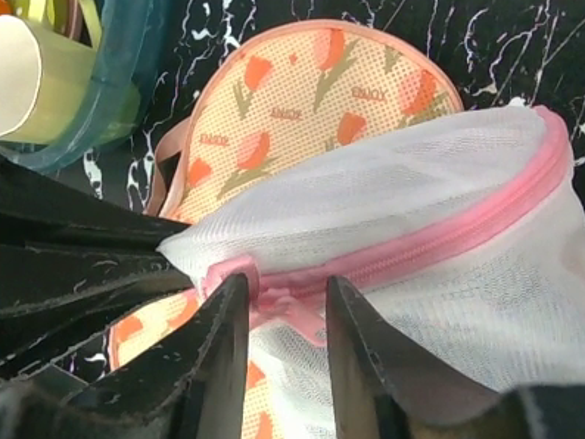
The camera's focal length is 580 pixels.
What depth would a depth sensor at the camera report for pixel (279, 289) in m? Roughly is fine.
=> Approx. 0.16 metres
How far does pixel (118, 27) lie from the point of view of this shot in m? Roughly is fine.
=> Approx. 0.38 metres
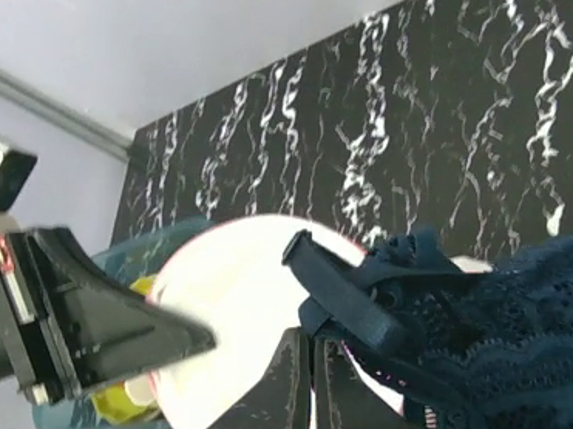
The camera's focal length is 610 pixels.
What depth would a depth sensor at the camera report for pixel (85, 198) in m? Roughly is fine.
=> Approx. 1.07 metres
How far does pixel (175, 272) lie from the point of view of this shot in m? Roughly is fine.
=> Approx. 0.36 metres
